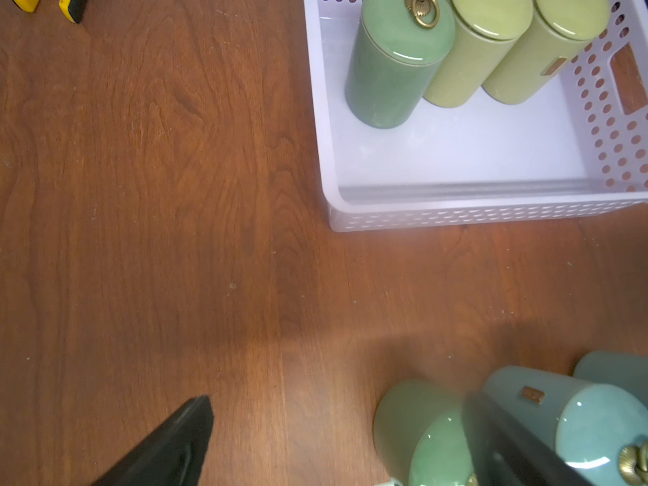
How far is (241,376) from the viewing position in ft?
0.759

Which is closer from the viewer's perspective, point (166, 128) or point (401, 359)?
point (401, 359)

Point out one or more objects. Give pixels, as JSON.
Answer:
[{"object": "lavender basket", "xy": [482, 213]}]

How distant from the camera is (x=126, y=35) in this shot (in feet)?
0.939

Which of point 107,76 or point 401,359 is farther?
point 107,76

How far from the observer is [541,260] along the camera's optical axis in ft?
0.917

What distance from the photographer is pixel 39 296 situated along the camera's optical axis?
0.230 metres

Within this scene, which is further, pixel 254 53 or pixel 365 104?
pixel 254 53

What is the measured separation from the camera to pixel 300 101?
0.950 feet

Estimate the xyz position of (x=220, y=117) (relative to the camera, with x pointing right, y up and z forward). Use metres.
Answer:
(-0.101, 0.116, 0.278)

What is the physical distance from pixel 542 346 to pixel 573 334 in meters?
0.040

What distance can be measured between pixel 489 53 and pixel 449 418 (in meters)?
0.280

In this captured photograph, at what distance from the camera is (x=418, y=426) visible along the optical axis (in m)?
0.166

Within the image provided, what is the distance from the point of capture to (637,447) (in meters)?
0.156

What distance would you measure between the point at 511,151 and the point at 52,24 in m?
0.483

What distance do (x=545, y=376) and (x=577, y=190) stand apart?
218 millimetres

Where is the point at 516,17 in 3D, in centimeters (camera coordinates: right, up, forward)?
(16.5, 18.0, 22.5)

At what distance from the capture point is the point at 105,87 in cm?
27.2
